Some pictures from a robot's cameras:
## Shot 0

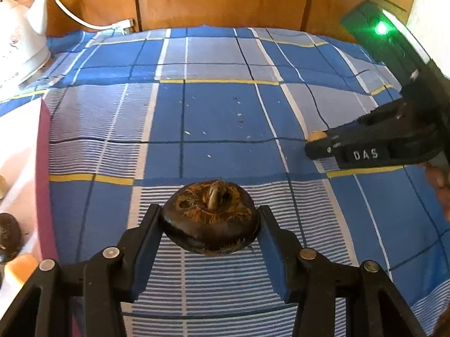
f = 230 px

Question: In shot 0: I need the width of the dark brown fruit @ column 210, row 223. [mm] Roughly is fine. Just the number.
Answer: 45

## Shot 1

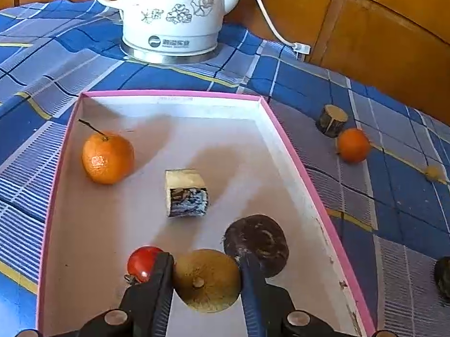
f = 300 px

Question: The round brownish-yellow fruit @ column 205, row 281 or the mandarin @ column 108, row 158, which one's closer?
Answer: round brownish-yellow fruit

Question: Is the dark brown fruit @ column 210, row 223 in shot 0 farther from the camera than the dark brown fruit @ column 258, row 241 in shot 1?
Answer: no

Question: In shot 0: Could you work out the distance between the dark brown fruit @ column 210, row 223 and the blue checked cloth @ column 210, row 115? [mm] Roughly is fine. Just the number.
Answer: 167

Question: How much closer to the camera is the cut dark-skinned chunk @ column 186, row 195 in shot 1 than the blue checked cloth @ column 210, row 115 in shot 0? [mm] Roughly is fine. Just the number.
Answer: 53

